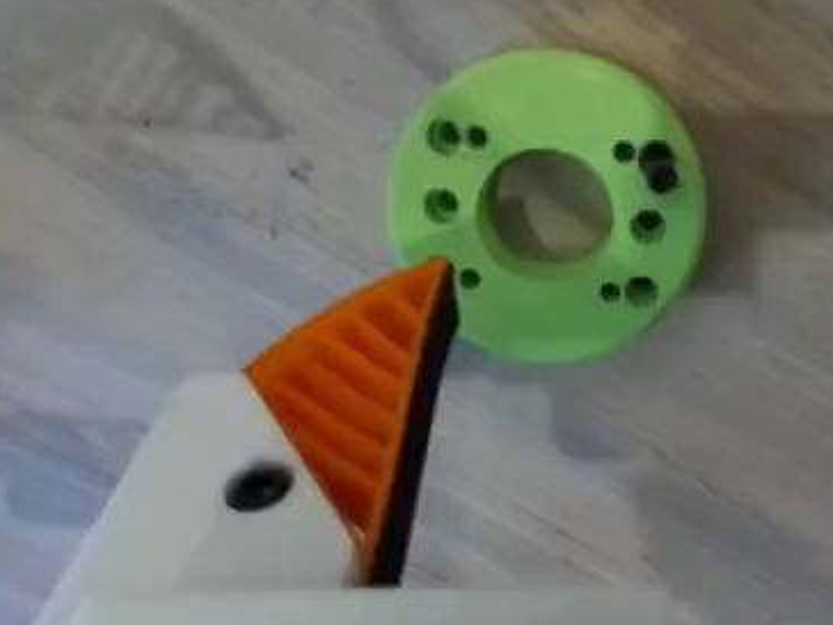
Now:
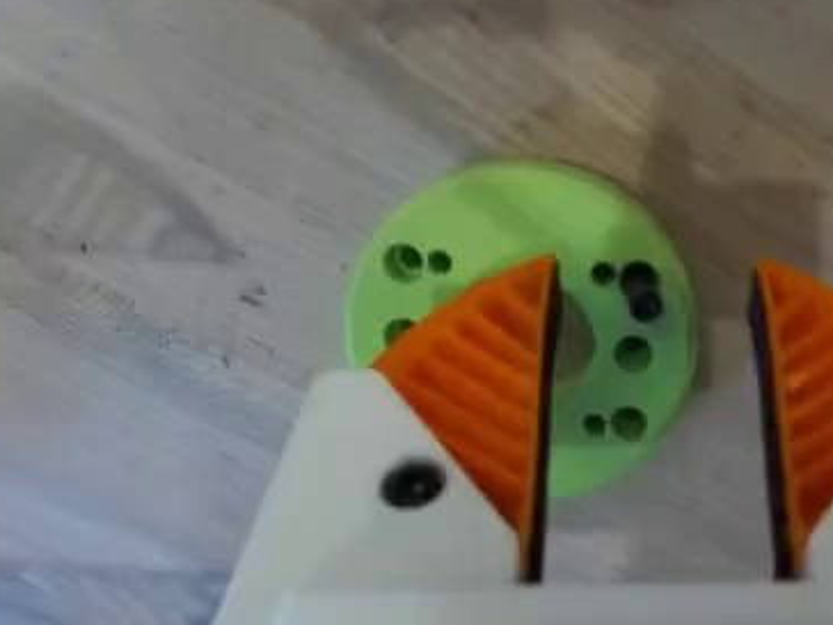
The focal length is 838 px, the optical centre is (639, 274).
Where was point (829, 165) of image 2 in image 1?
[832, 61]
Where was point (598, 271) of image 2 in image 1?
[619, 149]
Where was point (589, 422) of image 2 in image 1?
[605, 290]
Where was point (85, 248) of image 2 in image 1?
[148, 123]
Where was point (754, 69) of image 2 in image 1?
out of view
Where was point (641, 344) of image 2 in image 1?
[657, 218]
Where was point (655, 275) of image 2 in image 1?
[672, 154]
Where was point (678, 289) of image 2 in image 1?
[692, 170]
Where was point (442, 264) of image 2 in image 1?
[479, 139]
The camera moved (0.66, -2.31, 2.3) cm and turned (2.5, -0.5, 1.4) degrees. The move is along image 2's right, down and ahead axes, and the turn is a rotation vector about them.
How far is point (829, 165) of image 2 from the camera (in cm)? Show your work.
In image 1: (832, 61)
Lens distortion: small
Corrected for the turn = (832, 61) rotated by (-2.5, 0.5, -1.4) degrees = (833, 94)
Parallax in y = 94 - 165 = -71 px
Pixels from centre = 94 - 274 = -180 px
Depth = (focal length * move down - pixels from centre * move ahead) / parallax = (838 * (-2.31) - (-180) * 2.3) / (-71) = (-1935.78 - (-414)) / (-71) = -1521.78 / (-71) = 21.4 cm
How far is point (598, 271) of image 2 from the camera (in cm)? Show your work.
In image 1: (619, 149)
Lens distortion: small
Corrected for the turn = (619, 149) rotated by (-2.5, 0.5, -1.4) degrees = (624, 187)
Parallax in y = 187 - 271 = -84 px
Pixels from centre = 187 - 274 = -87 px
Depth = (focal length * move down - pixels from centre * move ahead) / parallax = (838 * (-2.31) - (-87) * 2.3) / (-84) = (-1935.78 - (-200.1)) / (-84) = -1735.68 / (-84) = 20.7 cm
